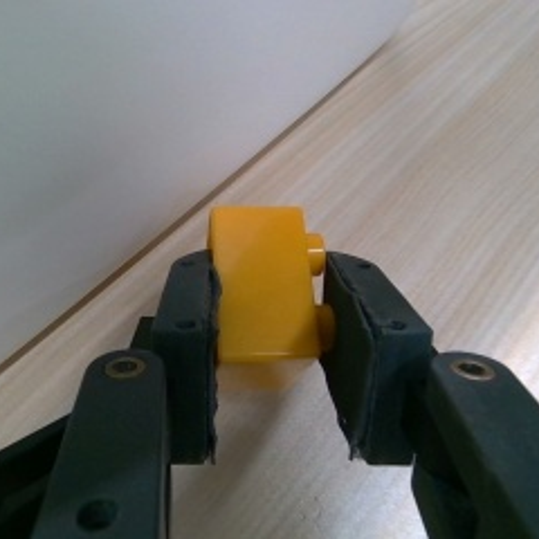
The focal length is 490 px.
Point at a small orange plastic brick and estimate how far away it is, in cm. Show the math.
Position in the image: (266, 252)
Edges: (264, 208), (276, 358)
Span in the image = sqrt((276 - 264)**2 + (358 - 208)**2) = 150 px
Actual span ~ 2.8 cm
Distance from the camera = focal length * actual span / span in the image = 490 * 2.8 / 150 = 9.1 cm
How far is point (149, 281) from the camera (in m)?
0.134
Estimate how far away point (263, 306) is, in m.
0.084
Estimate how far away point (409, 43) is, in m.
0.186
